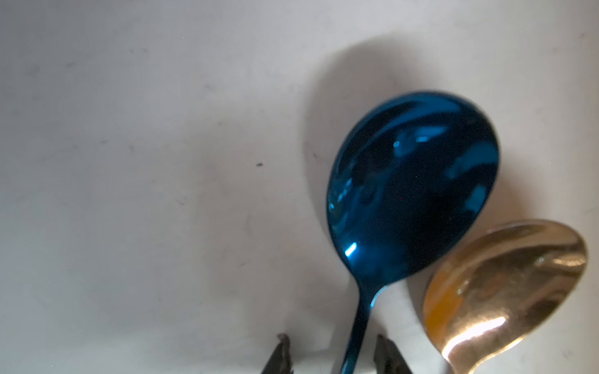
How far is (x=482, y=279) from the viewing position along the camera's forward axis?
0.062m

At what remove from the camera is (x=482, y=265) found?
0.062 m

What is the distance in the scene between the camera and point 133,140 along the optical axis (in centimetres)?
8.6

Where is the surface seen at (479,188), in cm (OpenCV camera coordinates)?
(4.4, 0.0, 6.3)

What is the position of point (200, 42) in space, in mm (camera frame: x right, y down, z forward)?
(-25, -35, 77)

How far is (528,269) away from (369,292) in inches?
1.67

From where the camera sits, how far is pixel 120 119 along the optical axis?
0.278ft

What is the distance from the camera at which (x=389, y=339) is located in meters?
0.088

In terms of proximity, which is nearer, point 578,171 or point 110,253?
point 578,171

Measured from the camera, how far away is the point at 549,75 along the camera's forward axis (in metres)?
0.064

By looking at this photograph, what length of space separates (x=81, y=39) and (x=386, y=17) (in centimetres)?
8.0

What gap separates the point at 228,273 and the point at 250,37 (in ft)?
0.215

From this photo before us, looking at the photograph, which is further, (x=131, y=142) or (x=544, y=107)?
(x=131, y=142)

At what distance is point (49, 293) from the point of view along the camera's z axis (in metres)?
0.101

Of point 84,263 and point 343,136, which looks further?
point 84,263

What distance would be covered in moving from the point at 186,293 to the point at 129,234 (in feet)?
0.081

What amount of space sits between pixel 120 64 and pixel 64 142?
28 mm

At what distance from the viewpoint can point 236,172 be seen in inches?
3.28

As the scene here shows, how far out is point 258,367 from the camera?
98 mm

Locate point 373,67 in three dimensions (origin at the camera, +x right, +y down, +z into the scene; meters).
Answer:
(0.020, -0.029, 0.070)

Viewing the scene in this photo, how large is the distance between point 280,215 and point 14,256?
87mm
